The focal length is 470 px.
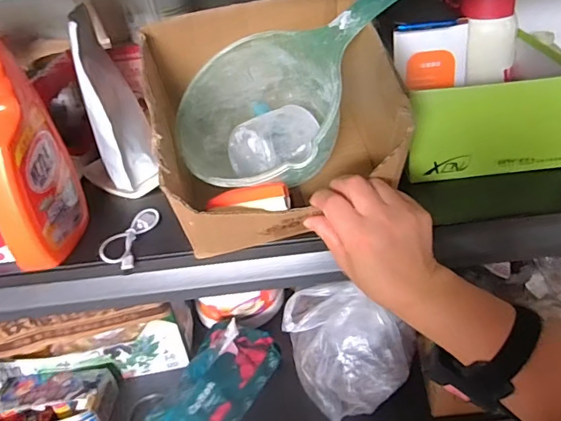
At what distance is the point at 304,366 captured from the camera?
0.661 metres

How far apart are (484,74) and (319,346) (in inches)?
16.37

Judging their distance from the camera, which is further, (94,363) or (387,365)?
(94,363)

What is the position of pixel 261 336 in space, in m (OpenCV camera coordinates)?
(-0.024, 0.183, 0.719)

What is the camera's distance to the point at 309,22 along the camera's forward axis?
450 mm

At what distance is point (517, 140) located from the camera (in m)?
0.468

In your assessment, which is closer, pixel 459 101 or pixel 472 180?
pixel 459 101

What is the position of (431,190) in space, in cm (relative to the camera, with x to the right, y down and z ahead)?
(16.7, -2.2, 50.3)

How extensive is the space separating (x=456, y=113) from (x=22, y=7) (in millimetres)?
618

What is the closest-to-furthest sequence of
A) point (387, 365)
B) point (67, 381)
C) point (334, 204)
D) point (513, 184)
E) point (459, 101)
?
point (334, 204) < point (459, 101) < point (513, 184) < point (387, 365) < point (67, 381)

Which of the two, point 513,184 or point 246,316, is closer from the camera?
point 513,184

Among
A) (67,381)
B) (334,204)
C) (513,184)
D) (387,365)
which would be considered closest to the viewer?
(334,204)

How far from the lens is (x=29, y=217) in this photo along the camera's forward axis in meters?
0.434

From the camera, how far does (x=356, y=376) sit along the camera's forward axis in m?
0.615

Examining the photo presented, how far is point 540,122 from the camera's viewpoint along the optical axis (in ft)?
1.483

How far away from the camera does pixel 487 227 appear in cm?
44.7

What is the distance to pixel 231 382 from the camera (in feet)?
2.162

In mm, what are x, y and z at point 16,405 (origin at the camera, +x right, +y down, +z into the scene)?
(-338, 250, 680)

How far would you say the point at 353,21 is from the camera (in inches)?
15.73

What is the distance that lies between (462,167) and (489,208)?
5.8 cm

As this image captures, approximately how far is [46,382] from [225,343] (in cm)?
24.7

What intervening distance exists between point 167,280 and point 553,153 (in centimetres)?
42.2

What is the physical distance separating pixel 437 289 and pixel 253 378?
14.84 inches
